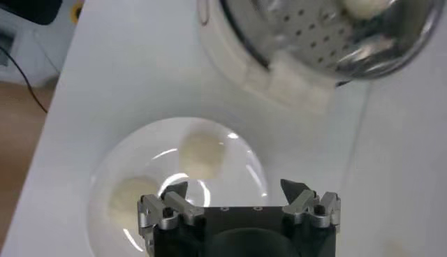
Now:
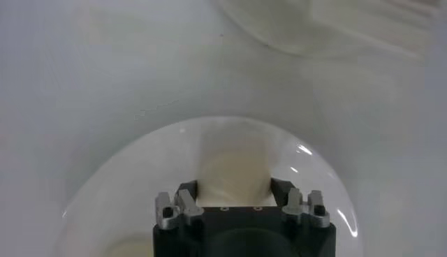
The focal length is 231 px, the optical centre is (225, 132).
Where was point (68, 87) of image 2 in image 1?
[109, 87]
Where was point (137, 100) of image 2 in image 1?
[146, 101]
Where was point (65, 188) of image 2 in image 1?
[98, 142]
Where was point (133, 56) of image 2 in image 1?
[148, 76]
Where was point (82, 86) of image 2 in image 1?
[117, 88]
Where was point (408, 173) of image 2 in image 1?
[294, 169]
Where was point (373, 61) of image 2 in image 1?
[285, 102]
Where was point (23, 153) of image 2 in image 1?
[78, 119]
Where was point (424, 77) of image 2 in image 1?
[313, 116]
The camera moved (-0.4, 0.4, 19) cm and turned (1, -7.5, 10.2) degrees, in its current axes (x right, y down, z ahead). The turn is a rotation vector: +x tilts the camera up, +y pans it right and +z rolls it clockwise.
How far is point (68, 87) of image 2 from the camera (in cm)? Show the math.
Match in image 1: (109, 87)
Lens distortion: small
Without the rotation = (109, 87) rotated by (-1, 7.5, -10.2) degrees = (140, 111)
Shift in x = 140 - 68 = 72 px
Pixels from centre = 140 - 225 = -85 px
Depth = (focal length · move right - pixels from centre · move ahead) / shift = (231 · (-0.4) - (-85) · 19) / 72 = (-92.4 - (-1615)) / 72 = 1522.6 / 72 = 21.1 cm
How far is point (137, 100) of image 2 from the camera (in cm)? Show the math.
Match in image 1: (146, 101)
Lens distortion: small
Without the rotation = (146, 101) rotated by (-1, 7.5, -10.2) degrees = (175, 117)
Shift in x = 175 - 137 = 38 px
Pixels from centre = 175 - 225 = -50 px
Depth = (focal length · move right - pixels from centre · move ahead) / shift = (231 · (-0.4) - (-50) · 19) / 38 = (-92.4 - (-950)) / 38 = 857.6 / 38 = 22.6 cm
